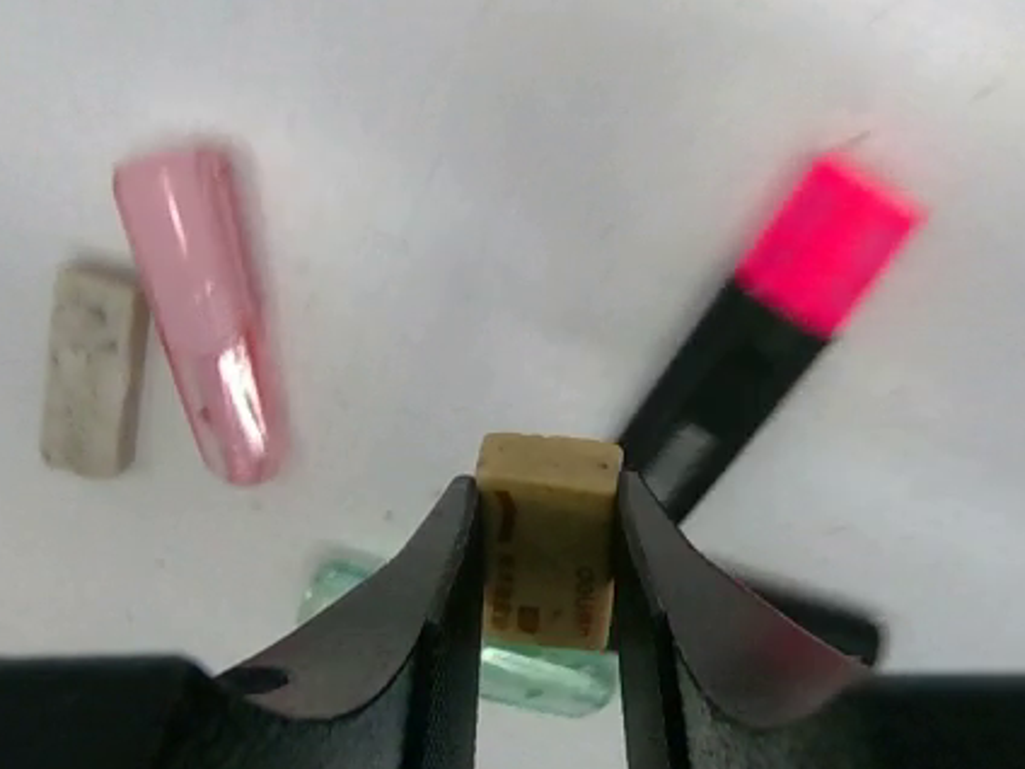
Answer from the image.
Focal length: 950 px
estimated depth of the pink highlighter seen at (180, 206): 0.23 m.
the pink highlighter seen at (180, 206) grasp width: 0.03 m.
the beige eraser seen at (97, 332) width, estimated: 0.02 m.
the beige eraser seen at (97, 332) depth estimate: 0.24 m.
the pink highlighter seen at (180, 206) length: 0.09 m.
